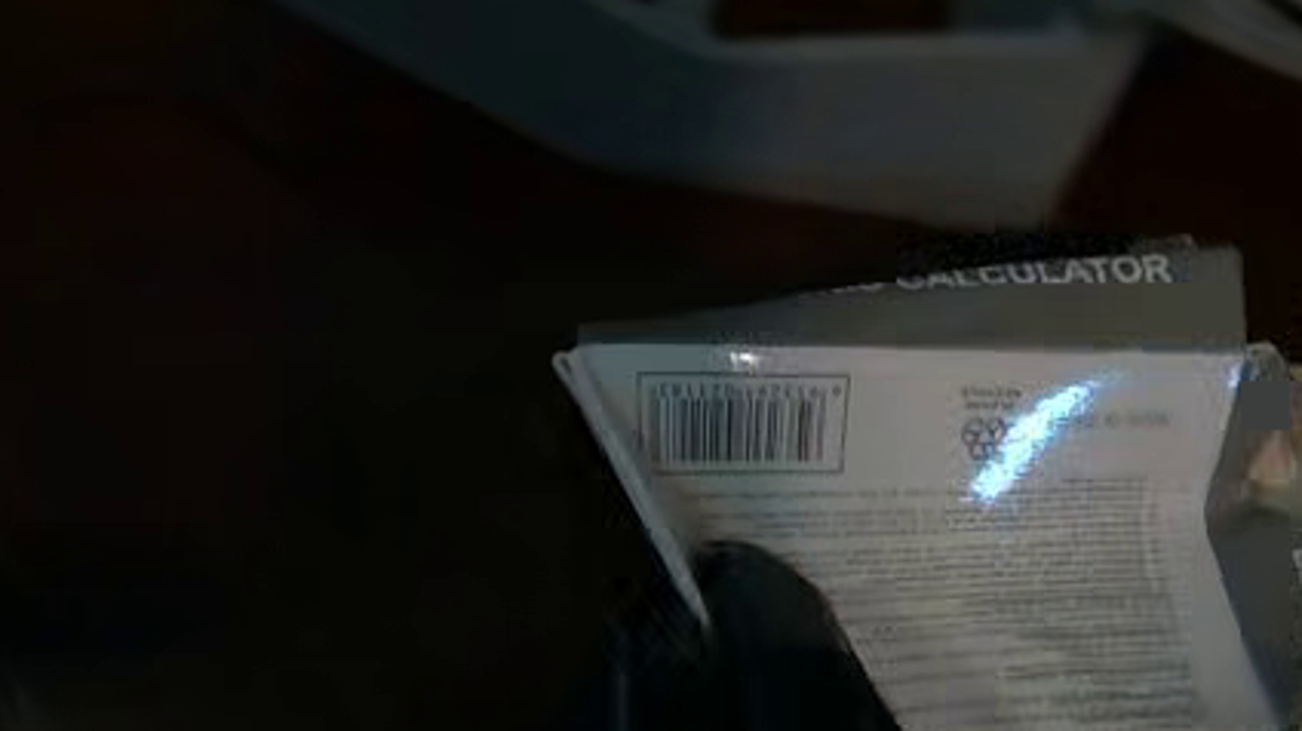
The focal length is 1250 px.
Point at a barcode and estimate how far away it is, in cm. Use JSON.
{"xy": [707, 422], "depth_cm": 12.1}
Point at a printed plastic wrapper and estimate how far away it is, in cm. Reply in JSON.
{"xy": [1042, 477], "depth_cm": 12.1}
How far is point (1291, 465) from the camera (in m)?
0.127
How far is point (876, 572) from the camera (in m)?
0.115
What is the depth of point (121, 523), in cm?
12.9
